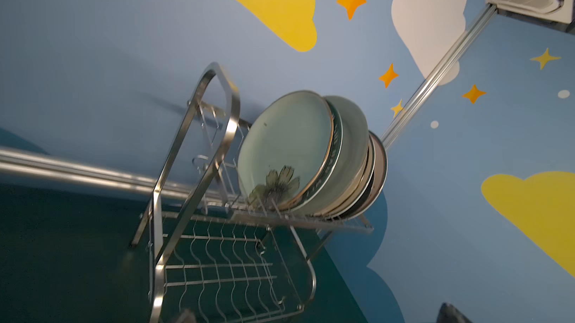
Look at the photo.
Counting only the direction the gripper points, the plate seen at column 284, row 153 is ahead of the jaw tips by 324mm.
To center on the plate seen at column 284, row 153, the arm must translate left.
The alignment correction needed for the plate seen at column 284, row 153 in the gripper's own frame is 56mm left and 68mm down.
